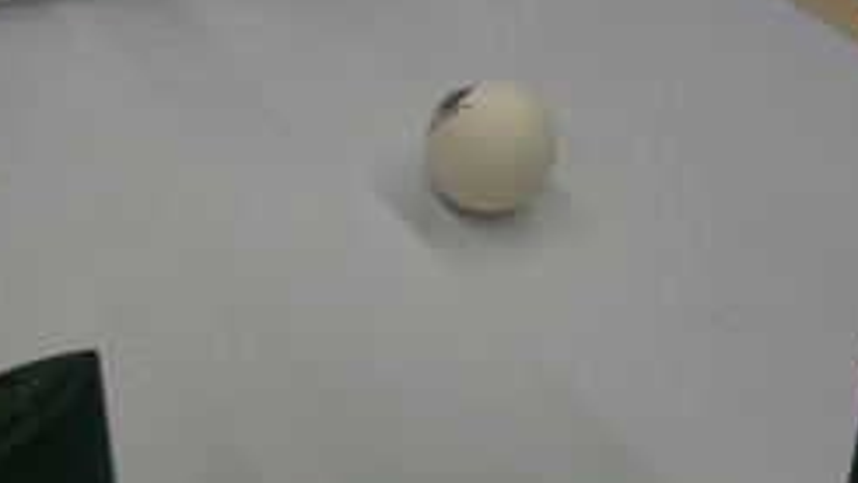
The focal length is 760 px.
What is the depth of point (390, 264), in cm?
22.3
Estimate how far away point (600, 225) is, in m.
0.25
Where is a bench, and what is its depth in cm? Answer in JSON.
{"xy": [253, 439], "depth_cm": 18.2}
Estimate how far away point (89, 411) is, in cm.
8.1
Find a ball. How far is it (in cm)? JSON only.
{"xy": [488, 141], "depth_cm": 21.6}
